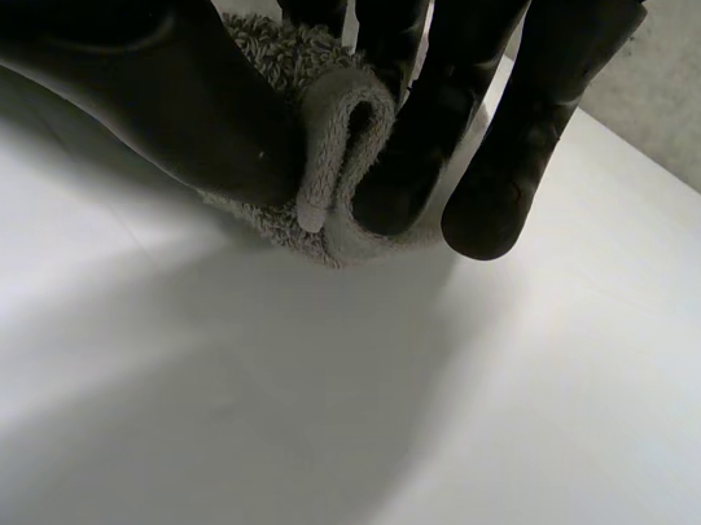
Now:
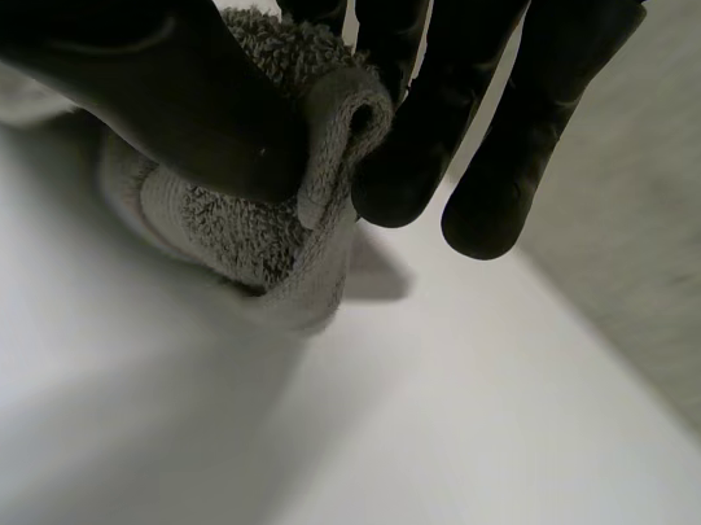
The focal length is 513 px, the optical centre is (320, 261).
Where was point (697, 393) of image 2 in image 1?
out of view
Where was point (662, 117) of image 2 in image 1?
out of view
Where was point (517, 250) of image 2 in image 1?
[626, 143]
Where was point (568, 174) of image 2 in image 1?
[685, 35]
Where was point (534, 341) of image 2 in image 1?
[674, 225]
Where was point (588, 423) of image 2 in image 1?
out of view
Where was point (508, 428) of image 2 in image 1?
[674, 307]
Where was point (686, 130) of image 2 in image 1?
out of view
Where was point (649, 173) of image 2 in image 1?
out of view
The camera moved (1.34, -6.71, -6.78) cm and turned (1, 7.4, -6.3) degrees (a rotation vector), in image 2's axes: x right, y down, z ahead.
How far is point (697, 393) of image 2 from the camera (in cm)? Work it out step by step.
In image 1: out of view, so can't triangulate
Depth by eye ≈ 55.5 cm
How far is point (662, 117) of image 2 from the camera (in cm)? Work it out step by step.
In image 1: out of view, so can't triangulate
Depth by eye ≈ 52.7 cm
